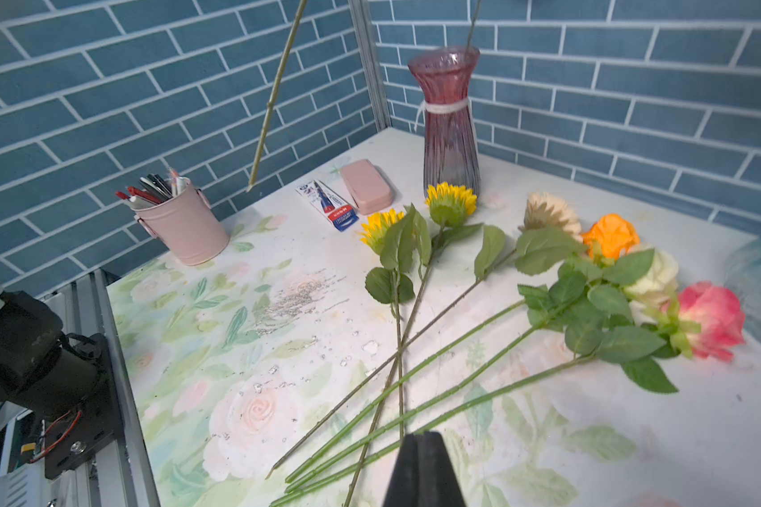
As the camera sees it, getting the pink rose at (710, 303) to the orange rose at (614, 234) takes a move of 1.6 in left, 2.9 in up and 3.3 in forward.
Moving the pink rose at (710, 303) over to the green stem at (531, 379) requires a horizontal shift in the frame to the left.
